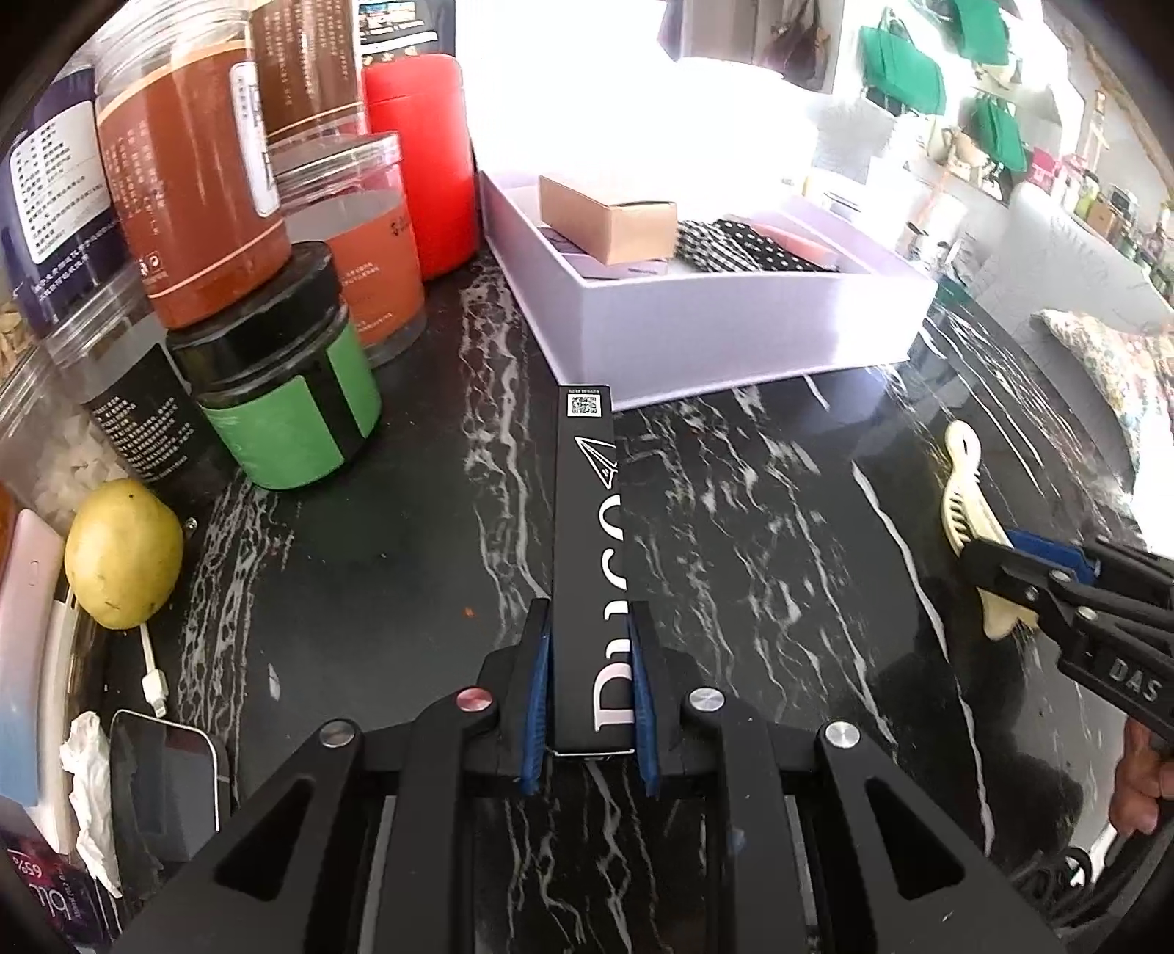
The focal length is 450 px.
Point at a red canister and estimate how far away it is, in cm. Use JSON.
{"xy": [442, 170], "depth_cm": 20.5}
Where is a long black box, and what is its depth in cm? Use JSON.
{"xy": [593, 720], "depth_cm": 9.2}
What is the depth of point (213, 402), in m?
0.112
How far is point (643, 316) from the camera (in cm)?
15.2
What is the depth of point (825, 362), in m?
0.203
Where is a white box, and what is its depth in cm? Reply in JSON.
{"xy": [670, 336], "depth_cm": 16.3}
